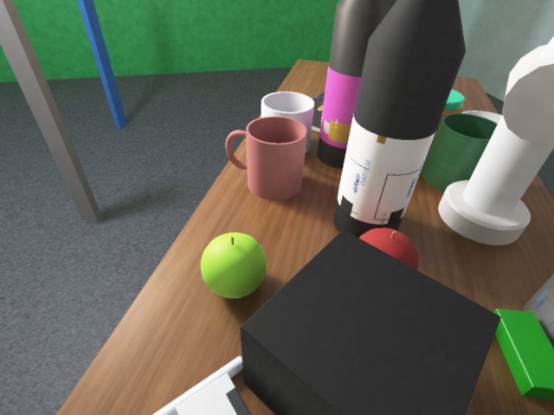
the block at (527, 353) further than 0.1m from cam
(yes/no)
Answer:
yes
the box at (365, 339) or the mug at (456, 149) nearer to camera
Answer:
the box
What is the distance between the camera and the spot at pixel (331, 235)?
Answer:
0.442m
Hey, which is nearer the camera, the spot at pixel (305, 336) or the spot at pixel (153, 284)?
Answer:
the spot at pixel (305, 336)
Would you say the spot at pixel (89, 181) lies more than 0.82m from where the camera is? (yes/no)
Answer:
yes
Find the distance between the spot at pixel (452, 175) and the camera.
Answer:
0.506m
